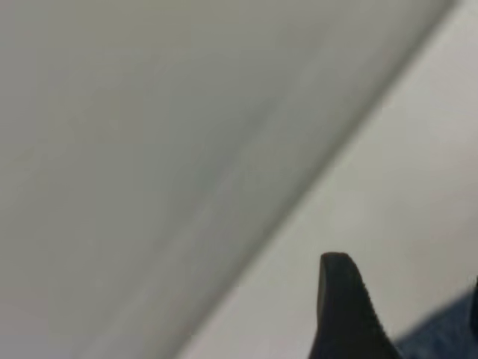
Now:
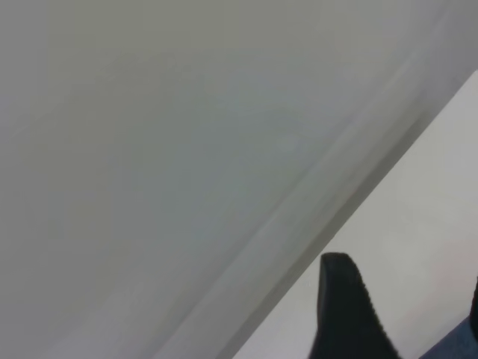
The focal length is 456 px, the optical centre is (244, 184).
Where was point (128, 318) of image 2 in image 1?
[87, 231]
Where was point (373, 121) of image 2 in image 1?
out of view
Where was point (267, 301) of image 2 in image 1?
[275, 206]
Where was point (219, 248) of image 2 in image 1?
[208, 139]
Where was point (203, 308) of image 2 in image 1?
[192, 217]
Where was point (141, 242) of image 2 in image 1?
[88, 126]
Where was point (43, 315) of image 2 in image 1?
out of view
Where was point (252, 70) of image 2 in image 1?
out of view
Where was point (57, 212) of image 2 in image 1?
out of view
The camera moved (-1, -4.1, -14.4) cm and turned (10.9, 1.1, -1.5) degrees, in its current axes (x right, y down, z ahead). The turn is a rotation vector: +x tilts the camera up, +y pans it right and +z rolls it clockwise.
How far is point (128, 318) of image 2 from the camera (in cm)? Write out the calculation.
In image 1: (87, 231)
Lens distortion: small
With the camera's turn undone = (87, 231) rotated by (-10.9, -1.1, 1.5) degrees = (68, 318)
Parallax in x = 68 − 128 = -60 px
Pixels from centre = 68 − 244 = -176 px
Depth = (focal length × move right − pixels from centre × move ahead) ÷ parallax = (456 × (-1) − (-176) × (-14.4)) ÷ (-60) = (-456 − 2534.4) ÷ (-60) = -2990.4 ÷ (-60) = 49.8 cm
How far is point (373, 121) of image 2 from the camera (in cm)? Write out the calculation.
In image 1: out of view, so can't triangulate
Depth ≈ 67.5 cm
